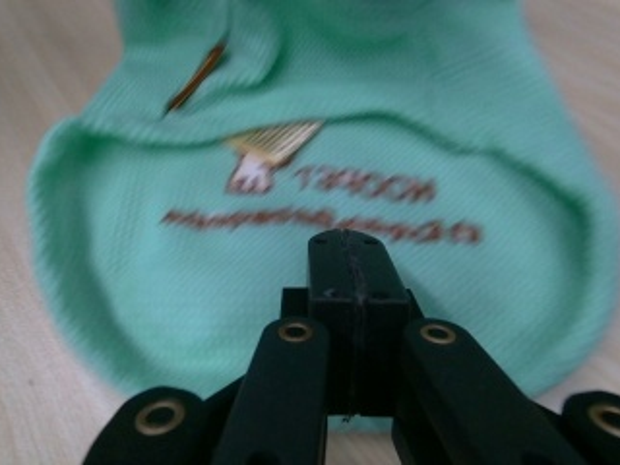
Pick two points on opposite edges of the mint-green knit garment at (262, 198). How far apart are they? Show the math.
Actual size ≈ 18.5 cm
Edges: (28, 198), (613, 198)
Size in pixels = 613 - 28 = 585 px
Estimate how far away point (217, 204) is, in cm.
11.9
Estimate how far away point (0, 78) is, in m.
0.180
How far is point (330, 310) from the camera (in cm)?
7.3
